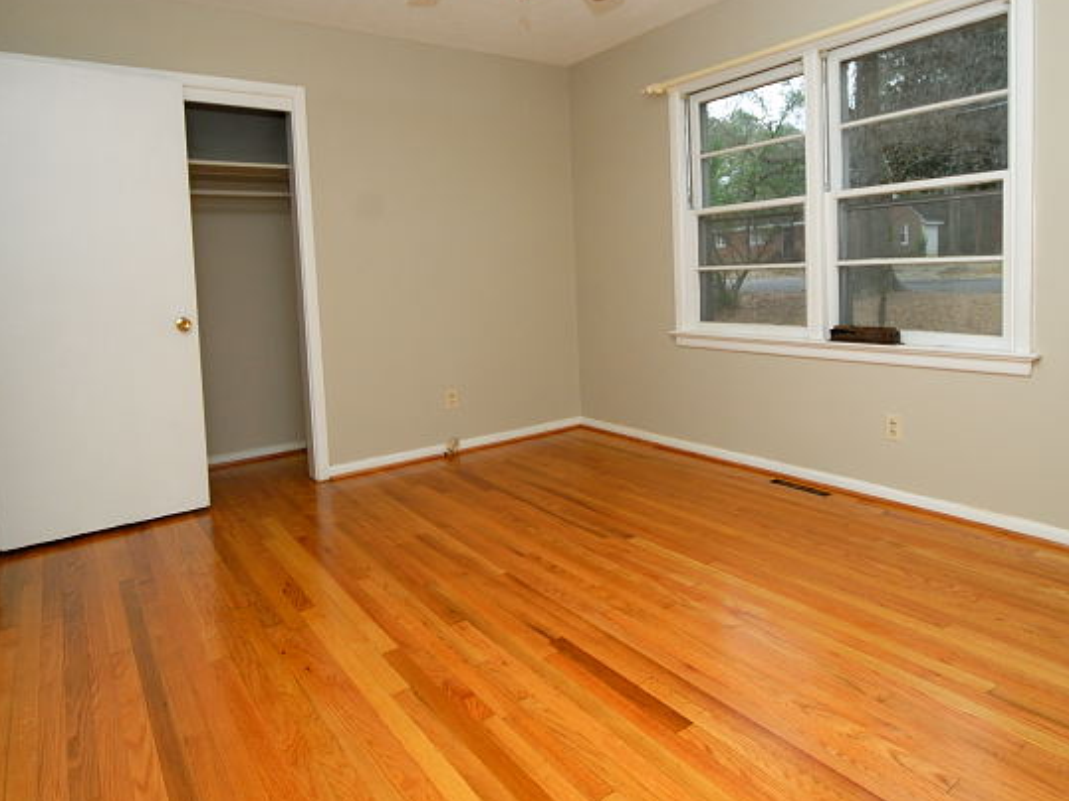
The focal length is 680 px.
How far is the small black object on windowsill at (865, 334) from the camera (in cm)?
321.1
